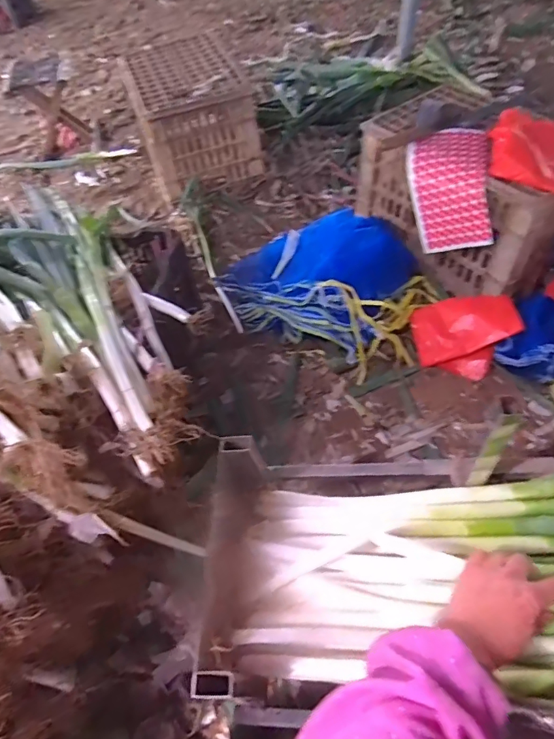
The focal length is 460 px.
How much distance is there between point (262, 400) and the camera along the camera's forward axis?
1.004 meters

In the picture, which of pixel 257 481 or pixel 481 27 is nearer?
pixel 257 481

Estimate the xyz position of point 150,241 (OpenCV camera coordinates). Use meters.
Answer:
(-0.273, -0.274, 0.993)

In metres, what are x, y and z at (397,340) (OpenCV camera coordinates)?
(0.271, -0.065, 1.036)

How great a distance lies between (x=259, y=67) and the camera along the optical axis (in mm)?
2064

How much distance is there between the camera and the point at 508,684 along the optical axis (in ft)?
1.589

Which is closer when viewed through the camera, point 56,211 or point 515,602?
point 515,602

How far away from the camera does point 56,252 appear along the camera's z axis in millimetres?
938

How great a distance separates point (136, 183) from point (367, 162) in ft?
2.773

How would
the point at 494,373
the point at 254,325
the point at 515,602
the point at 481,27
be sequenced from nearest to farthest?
1. the point at 515,602
2. the point at 494,373
3. the point at 254,325
4. the point at 481,27

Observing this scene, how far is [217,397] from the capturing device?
1060 millimetres

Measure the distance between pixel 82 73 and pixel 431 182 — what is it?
1.945 meters

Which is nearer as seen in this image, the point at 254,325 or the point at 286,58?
the point at 254,325

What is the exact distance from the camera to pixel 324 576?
1.985 feet

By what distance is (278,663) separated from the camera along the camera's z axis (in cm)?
55.3

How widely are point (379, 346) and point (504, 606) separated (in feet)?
2.288

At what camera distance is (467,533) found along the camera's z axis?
632 millimetres

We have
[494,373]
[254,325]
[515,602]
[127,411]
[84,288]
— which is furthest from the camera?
[254,325]

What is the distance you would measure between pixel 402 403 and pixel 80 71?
7.243 feet

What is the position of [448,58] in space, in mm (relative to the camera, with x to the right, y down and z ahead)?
(666, -1209, 1796)

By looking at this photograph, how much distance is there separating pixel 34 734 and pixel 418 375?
0.891 meters

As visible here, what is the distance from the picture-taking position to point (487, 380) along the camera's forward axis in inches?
40.79

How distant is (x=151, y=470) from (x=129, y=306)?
0.358 meters
